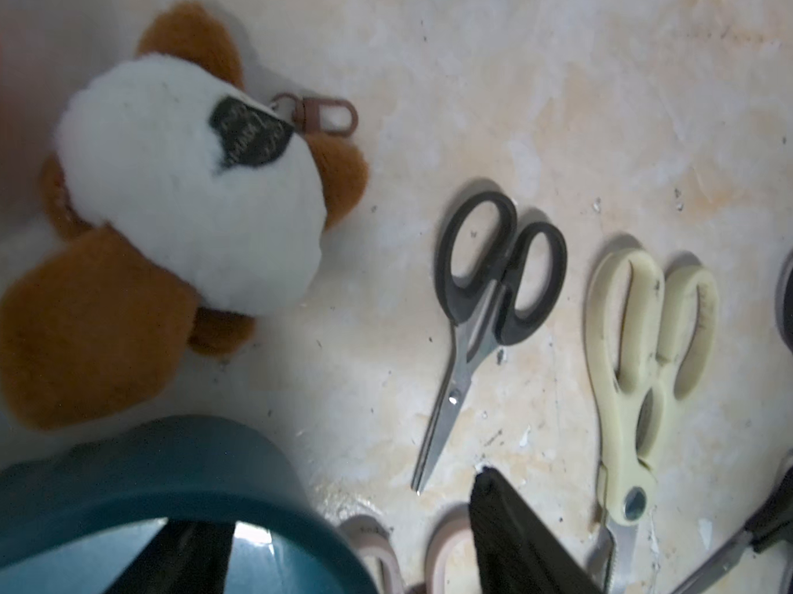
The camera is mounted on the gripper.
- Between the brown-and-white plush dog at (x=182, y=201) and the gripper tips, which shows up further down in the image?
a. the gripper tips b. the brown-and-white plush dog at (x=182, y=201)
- a.
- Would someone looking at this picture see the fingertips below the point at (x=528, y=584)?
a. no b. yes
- a.
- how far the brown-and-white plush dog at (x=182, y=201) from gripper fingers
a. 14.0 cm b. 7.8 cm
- b.
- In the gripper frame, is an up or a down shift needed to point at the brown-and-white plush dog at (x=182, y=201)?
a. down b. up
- b.
